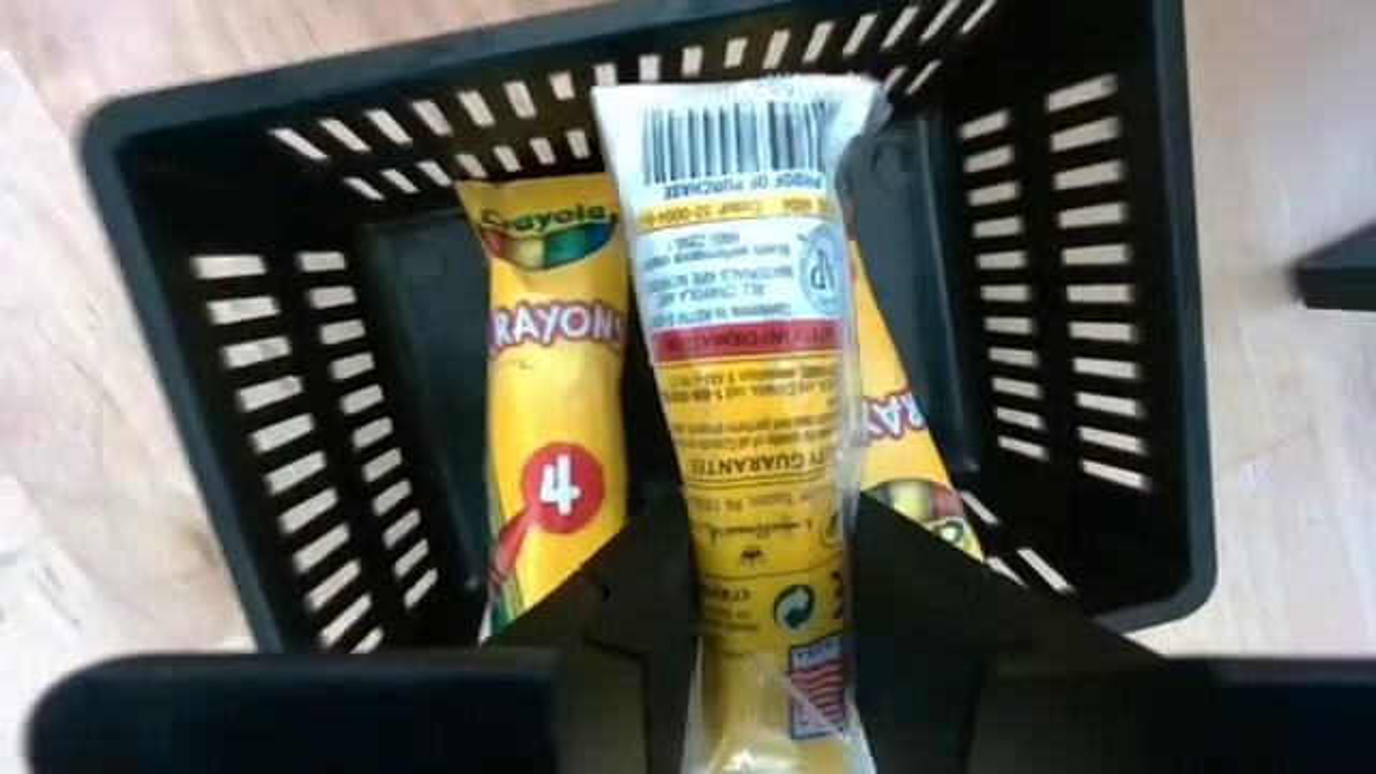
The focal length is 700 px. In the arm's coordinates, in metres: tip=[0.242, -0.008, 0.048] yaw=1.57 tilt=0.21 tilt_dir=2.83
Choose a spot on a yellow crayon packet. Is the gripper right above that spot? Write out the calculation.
Yellow crayon packet: pixel (768, 368)
Where the gripper would land: (759, 508)
Offset right in the image ≈ -0.004 m
Offset up in the image ≈ 0.025 m
Image right, in the arm's axes = (cos(yaw), sin(yaw)) = (cos(1.57), sin(1.57)) = (0.001, 1.000)
Image up, in the arm's axes = (-sin(yaw), cos(yaw)) = (-1.000, 0.001)
Move = offset right × image right + offset up × image up = -0.004 × (0.001, 1.000) + 0.025 × (-1.000, 0.001) = (-0.025, -0.004) m
New position = tip + move = (0.242, -0.008) + (-0.025, -0.004) = (0.217, -0.012) m
Length of the move = √((-0.025)² + (-0.004)²) = 0.025 m
Lined up (within 0.02 m)? 0.025 ≥ 0.02, so no
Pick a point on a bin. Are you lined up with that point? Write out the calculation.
Bin: pixel (441, 323)
Where the gripper would land: (759, 508)
Offset right in the image ≈ -0.063 m
Offset up in the image ≈ 0.026 m
Image right, in the arm's axes = (cos(yaw), sin(yaw)) = (cos(1.57), sin(1.57)) = (0.001, 1.000)
Image up, in the arm's axes = (-sin(yaw), cos(yaw)) = (-1.000, 0.001)
Move = offset right × image right + offset up × image up = -0.063 × (0.001, 1.000) + 0.026 × (-1.000, 0.001) = (-0.026, -0.063) m
New position = tip + move = (0.242, -0.008) + (-0.026, -0.063) = (0.216, -0.071) m
Length of the move = √((-0.026)² + (-0.063)²) = 0.068 m
Lined up (within 0.02 m)? 0.068 ≥ 0.02, so no
